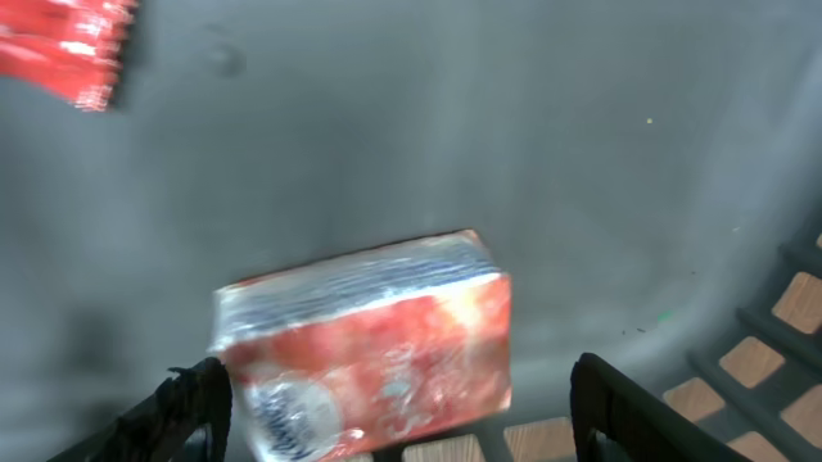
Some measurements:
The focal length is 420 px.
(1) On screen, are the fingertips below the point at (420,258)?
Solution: Yes.
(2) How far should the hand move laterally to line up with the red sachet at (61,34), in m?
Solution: 0.062 m to the left to line up with the red sachet at (61,34).
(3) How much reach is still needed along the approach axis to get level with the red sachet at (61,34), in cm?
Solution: The red sachet at (61,34): 1.1 cm.
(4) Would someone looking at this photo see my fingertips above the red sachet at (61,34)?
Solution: No.
